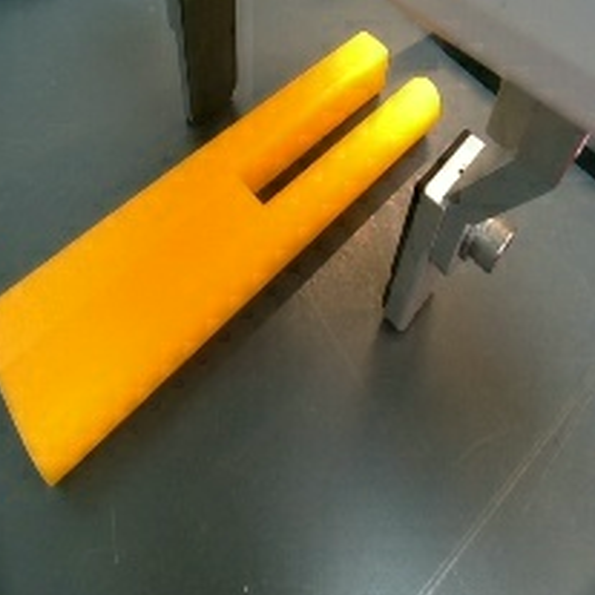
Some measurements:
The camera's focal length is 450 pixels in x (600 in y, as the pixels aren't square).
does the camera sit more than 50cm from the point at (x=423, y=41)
no
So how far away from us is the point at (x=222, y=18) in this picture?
14.3cm
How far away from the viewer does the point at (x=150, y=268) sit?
11.8cm
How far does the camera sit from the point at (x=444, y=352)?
13.1cm
